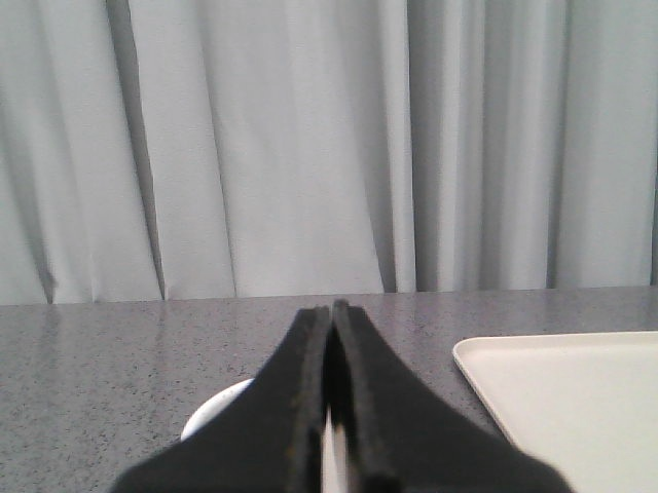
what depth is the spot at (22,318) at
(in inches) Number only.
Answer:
22.7
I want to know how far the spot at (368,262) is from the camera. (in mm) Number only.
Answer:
649
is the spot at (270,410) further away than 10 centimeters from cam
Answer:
No.
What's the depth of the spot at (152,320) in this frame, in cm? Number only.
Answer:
55.9
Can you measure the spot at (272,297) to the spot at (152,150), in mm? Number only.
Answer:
228
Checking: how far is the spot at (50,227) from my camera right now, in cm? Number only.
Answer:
62.3
